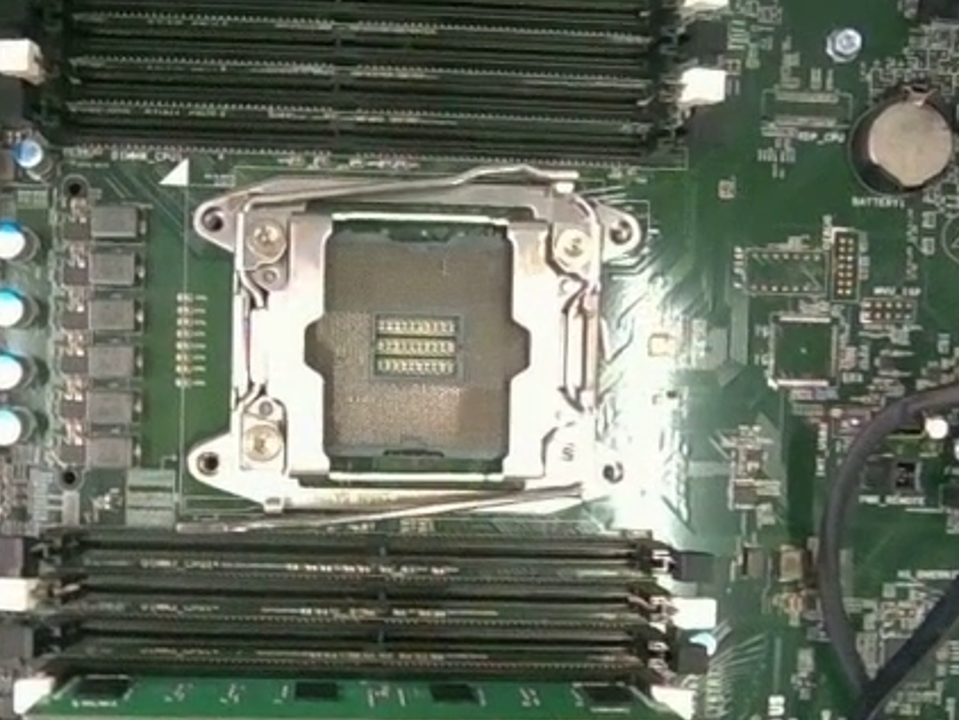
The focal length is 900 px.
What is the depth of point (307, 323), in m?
0.20
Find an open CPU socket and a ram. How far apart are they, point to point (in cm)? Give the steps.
Open CPU socket: pixel (414, 357), depth ≈ 20.7 cm
Ram: pixel (348, 693), depth ≈ 19.4 cm
Offset across the image ≈ 7.6 cm
Depth offset = 20.7 - 19.4 = 1.3 cm
Distance = sqrt(offset across the image^2 + depth offset^2) = sqrt(7.6^2 + 1.3^2) = 7.7 cm
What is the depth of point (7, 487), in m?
0.21
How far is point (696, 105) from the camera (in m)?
0.20
